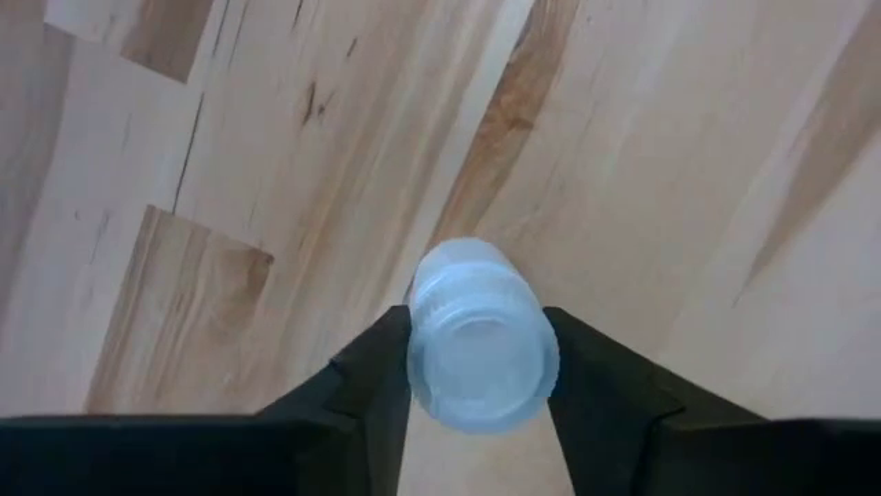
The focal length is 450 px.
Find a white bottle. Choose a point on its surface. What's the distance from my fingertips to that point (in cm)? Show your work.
Where the fingertips would meet: pixel (484, 330), depth ≈ 11.0 cm
White bottle: pixel (482, 353), depth ≈ 8.9 cm
Forward = object depth − fingertip depth = 8.9 − 11.0 = -2.1 cm
Right of the fingertips ≈ -0.2 cm
Down from the fingertips ≈ 0.1 cm
Straight-line distance = √(forward² + right² + down²) = √((-2.1)² + (-0.2)² + 0.1²) = 2.1 cm
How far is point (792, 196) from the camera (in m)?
0.147
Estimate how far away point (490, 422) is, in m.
0.091
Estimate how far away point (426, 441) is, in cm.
16.2
